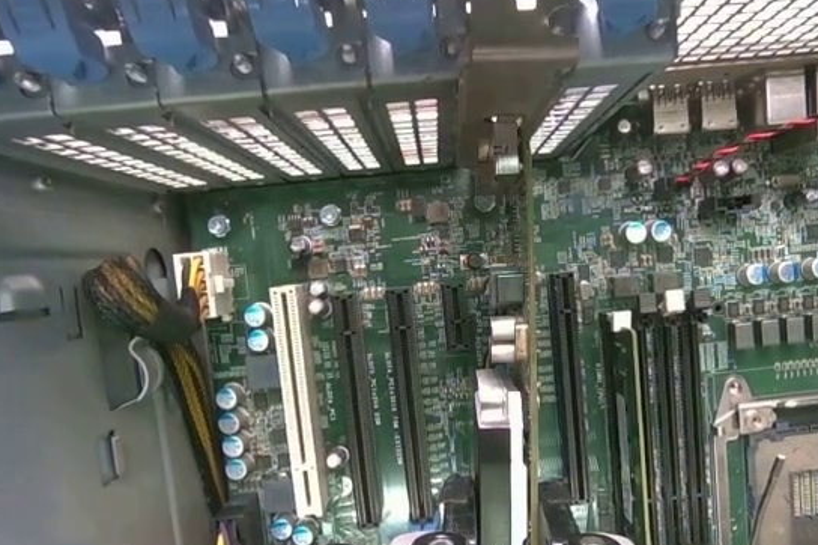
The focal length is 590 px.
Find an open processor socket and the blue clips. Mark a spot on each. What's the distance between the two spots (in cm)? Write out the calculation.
Open processor socket: at (811, 491), depth ~ 24.1 cm
Blue clips: at (293, 3), depth ~ 10.0 cm
Difference in the image plane ~ 21.2 cm
Depth difference = 24.1 - 10.0 = 14.1 cm
Distance = sqrt(difference in the image plane**2 + depth difference**2) = sqrt(21.2**2 + 14.1**2) = 25.5 cm
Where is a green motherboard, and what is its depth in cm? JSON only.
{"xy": [698, 243], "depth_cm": 23.2}
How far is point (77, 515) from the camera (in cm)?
15.3
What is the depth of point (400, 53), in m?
0.115
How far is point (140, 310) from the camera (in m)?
0.158
